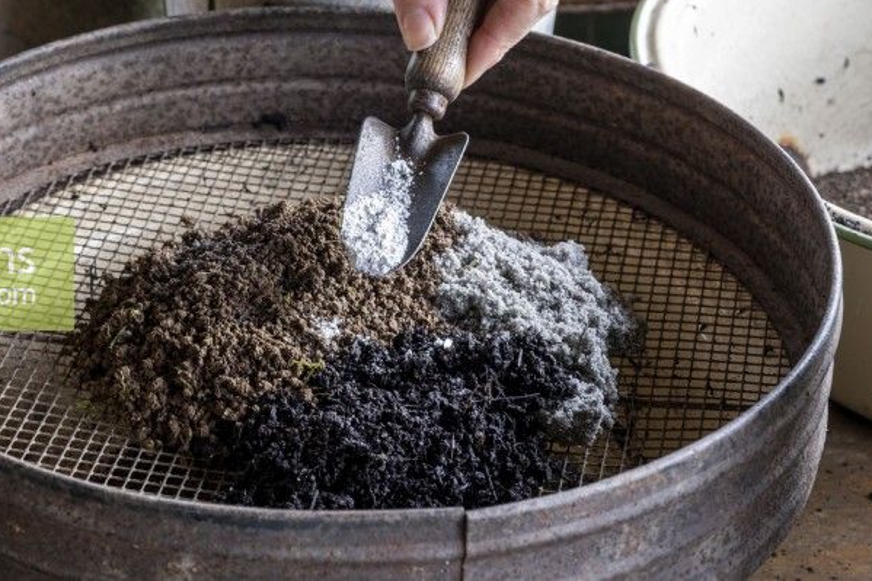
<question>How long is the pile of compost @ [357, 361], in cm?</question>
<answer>22.5 cm</answer>
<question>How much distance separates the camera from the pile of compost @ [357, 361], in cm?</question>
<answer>84.6 cm</answer>
